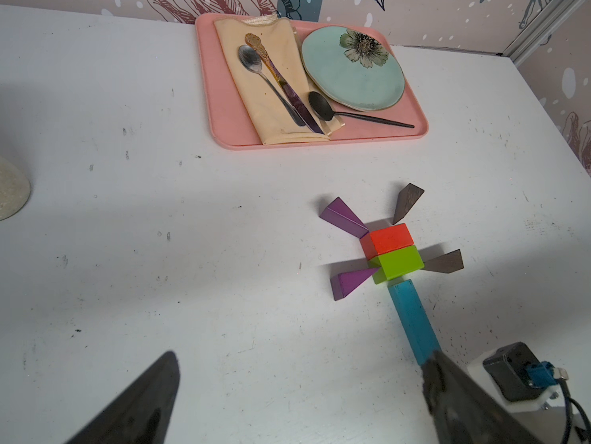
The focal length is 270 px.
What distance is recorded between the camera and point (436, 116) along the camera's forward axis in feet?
1.682

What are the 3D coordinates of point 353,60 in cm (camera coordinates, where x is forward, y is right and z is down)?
(49.6, 11.0, -28.7)

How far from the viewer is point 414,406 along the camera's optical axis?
308 mm

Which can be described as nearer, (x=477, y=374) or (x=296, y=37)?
(x=477, y=374)

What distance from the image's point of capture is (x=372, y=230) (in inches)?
15.07

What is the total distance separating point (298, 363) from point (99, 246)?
0.245m

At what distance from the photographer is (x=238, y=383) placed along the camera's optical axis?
278 mm

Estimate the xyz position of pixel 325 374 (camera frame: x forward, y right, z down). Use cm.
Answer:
(29.9, 3.3, 15.6)

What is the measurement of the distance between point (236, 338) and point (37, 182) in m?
0.276

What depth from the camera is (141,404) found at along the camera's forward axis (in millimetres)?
76

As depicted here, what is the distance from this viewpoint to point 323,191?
387mm

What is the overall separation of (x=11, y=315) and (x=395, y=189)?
47.1cm

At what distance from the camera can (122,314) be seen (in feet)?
0.910

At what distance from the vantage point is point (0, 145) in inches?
12.21

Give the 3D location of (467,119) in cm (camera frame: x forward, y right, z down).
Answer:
(53.1, 35.1, -19.6)

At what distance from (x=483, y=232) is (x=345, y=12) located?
0.467 meters

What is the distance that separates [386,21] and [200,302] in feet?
2.054

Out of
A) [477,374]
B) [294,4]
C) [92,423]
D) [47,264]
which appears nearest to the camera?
[92,423]

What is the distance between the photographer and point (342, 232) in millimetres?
370

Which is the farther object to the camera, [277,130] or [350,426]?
[277,130]

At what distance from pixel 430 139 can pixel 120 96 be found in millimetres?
502

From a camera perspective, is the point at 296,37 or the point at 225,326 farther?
the point at 296,37

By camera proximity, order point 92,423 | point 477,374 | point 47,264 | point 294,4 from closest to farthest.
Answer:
1. point 92,423
2. point 477,374
3. point 47,264
4. point 294,4
